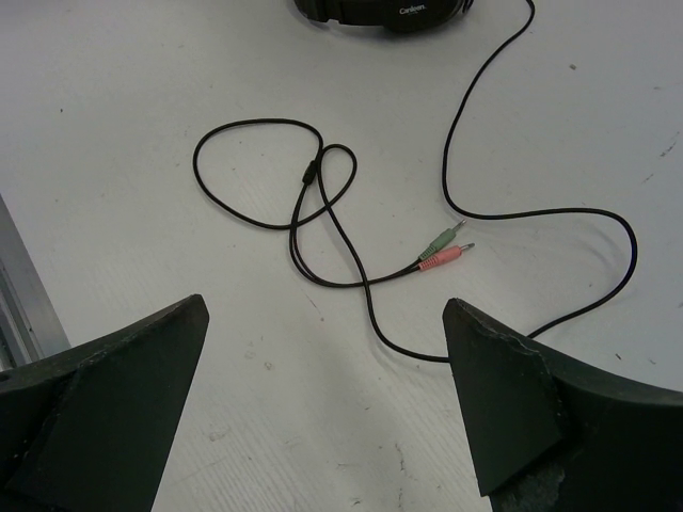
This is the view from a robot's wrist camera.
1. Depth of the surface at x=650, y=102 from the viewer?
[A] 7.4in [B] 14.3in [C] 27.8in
[B]
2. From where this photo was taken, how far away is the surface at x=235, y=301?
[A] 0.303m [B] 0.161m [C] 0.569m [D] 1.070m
[A]
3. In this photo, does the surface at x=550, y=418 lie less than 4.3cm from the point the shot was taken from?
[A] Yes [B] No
[B]
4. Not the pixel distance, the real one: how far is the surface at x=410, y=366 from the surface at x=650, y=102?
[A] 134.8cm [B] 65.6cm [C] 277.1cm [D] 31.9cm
[D]
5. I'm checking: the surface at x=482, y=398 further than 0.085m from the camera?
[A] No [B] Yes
[B]
